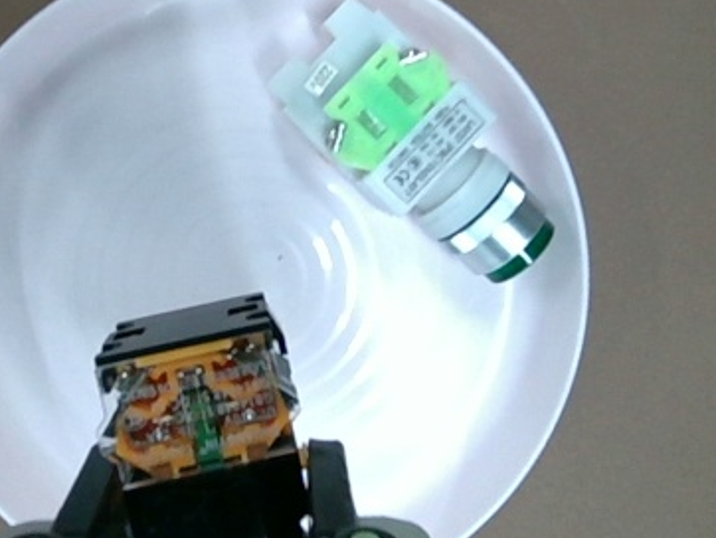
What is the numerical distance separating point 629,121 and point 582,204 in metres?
0.03

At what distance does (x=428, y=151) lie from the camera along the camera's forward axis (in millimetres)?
195

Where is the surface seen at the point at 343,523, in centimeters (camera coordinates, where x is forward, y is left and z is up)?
(13.0, 0.3, -4.2)

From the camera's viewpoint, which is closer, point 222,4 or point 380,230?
point 222,4

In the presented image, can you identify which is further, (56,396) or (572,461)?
(572,461)

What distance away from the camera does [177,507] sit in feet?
0.48

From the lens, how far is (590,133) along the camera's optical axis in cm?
23.2

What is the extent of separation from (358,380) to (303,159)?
2.64 inches

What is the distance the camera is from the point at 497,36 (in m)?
0.22

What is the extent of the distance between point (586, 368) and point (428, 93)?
0.10 metres

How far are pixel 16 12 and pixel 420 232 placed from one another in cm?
13.1

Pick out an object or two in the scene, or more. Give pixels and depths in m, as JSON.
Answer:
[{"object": "orange switch", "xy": [198, 414], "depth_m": 0.148}]

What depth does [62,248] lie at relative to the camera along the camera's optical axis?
21.0cm

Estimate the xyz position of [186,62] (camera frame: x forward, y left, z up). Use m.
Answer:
(0.206, 0.048, 0.058)

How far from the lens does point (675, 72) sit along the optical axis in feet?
0.77

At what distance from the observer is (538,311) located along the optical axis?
227 millimetres

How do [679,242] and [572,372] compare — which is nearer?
[572,372]

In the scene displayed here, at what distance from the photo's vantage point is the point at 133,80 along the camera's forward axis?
0.20 meters
